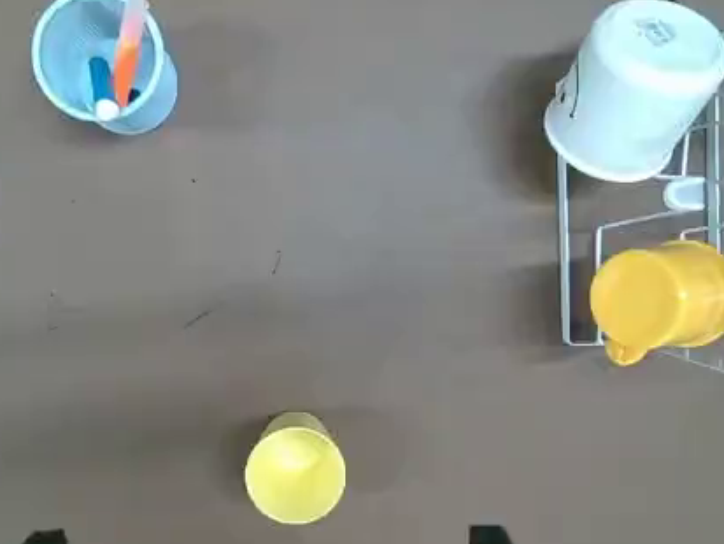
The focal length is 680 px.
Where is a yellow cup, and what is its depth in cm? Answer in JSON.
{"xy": [293, 469], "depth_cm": 54.9}
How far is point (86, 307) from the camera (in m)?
0.578
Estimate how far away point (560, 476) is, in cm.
59.8
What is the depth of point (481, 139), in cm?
56.7
